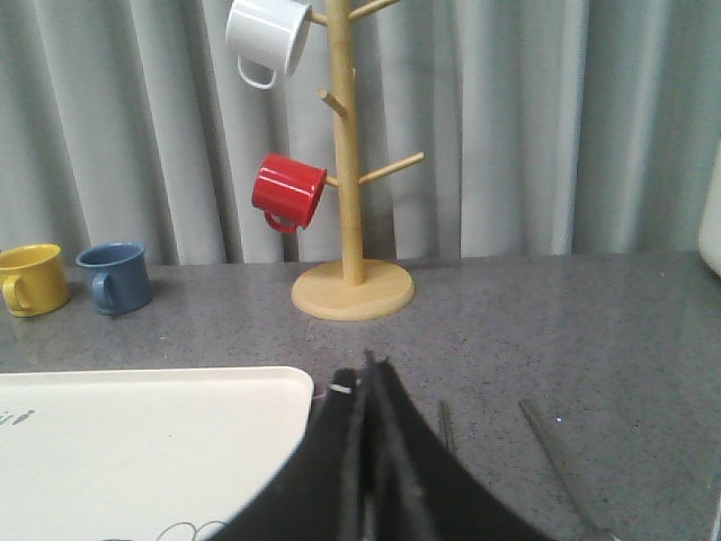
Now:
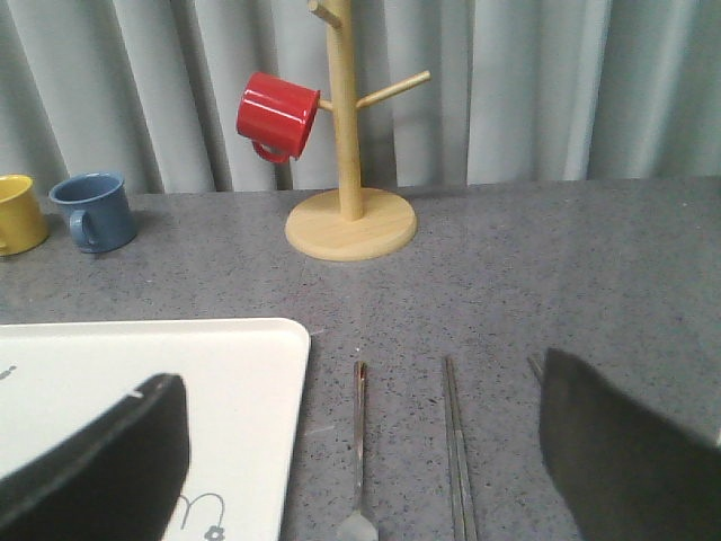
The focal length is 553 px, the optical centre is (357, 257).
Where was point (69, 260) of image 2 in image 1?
[87, 321]
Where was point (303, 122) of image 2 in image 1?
[311, 195]
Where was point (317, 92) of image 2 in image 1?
[324, 171]
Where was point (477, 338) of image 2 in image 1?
[471, 386]
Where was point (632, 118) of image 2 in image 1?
[609, 198]
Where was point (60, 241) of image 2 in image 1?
[79, 305]
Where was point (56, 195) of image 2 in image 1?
[82, 260]
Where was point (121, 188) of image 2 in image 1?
[142, 255]
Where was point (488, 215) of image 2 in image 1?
[481, 283]
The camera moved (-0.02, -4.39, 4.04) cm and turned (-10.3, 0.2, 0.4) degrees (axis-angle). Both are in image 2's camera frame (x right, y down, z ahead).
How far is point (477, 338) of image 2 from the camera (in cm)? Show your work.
In image 1: (471, 386)
Lens distortion: small
With the camera's turn undone = (471, 386) rotated by (10.3, -0.2, -0.4) degrees = (467, 284)
Shift in y = 284 − 338 = -54 px
Pixels from centre = 284 − 257 = 27 px
Depth = (focal length × move down − pixels from centre × move ahead) / shift = (553 × (-4.39) − 27 × 4.04) / (-54) = (-2427.67 − 109.08) / (-54) = -2536.75 / (-54) = 47.0 cm
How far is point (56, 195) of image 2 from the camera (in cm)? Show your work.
In image 1: (82, 260)
Lens distortion: small
With the camera's turn undone = (82, 260) rotated by (10.3, -0.2, -0.4) degrees = (75, 161)
Shift in y = 161 − 195 = -34 px
Pixels from centre = 161 − 257 = -96 px
Depth = (focal length × move down − pixels from centre × move ahead) / shift = (553 × (-4.39) − (-96) × 4.04) / (-34) = (-2427.67 − (-387.84)) / (-34) = -2039.83 / (-34) = 60.0 cm
